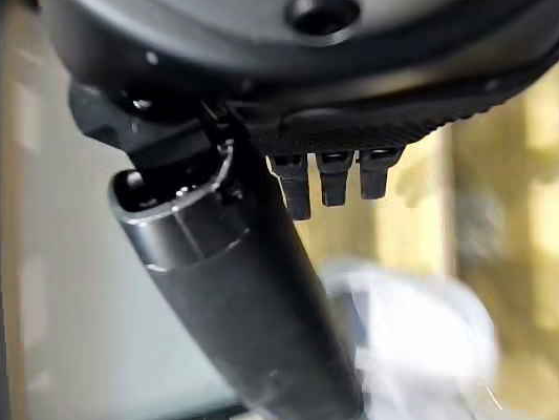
The range from the camera to the spot at pixel (308, 267) is 82 mm.
In this image, the depth of the spot at pixel (224, 328) is roughly 71 mm.
Relative to the camera, the spot at pixel (309, 313) sits at a depth of 79 mm.
The depth of the spot at pixel (208, 327) is 71 mm.
The scene depth at the spot at pixel (296, 405) is 88 mm.
